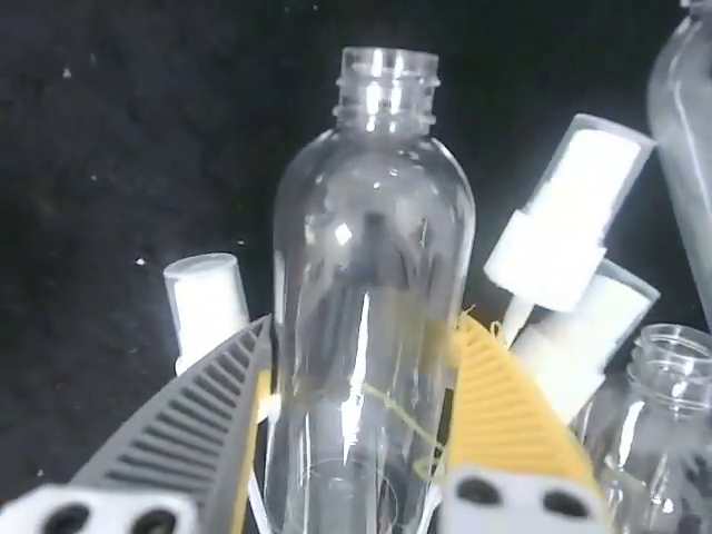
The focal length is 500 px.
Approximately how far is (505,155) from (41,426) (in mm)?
162

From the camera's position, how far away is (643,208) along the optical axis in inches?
5.34

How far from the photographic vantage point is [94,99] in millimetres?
127

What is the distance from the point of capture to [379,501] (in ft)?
0.453

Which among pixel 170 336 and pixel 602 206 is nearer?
pixel 602 206

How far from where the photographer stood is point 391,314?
131mm

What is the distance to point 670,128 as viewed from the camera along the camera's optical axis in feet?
0.401

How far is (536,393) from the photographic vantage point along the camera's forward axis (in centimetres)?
11.8

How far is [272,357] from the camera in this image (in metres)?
0.142

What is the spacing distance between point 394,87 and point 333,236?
0.130ft

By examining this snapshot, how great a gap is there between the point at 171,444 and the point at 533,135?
0.369ft

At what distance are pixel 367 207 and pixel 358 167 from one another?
0.034 ft

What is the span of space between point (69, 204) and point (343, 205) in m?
0.074

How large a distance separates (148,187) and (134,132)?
0.046 ft

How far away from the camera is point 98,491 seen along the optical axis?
0.087 m

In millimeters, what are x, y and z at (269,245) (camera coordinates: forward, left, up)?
(144, 21, 4)

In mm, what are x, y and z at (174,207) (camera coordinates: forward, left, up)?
(136, 45, 14)

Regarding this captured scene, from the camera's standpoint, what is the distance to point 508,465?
98mm

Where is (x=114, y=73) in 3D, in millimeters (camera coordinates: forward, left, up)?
(125, 56, 46)
